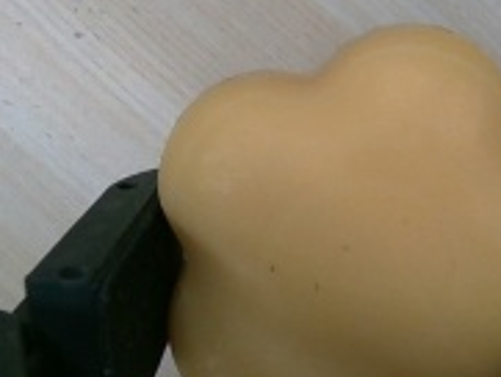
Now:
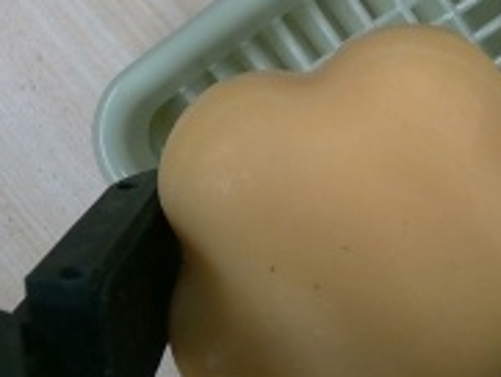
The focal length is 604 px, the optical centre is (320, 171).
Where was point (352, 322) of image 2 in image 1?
moved
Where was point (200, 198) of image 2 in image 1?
moved
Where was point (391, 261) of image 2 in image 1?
moved
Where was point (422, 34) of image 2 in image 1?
moved
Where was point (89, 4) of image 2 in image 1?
out of view
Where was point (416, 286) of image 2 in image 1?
moved
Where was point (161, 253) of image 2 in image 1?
on the gripper
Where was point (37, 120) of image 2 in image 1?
out of view
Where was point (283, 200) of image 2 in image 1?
moved
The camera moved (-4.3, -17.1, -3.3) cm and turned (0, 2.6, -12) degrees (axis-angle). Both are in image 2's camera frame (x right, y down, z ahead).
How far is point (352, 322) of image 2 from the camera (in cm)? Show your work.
Same point in image 1: it moved, so can't triangulate
Depth ≈ 6.9 cm
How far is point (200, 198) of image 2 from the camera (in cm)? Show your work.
Same point in image 1: it moved, so can't triangulate
Depth ≈ 7.0 cm
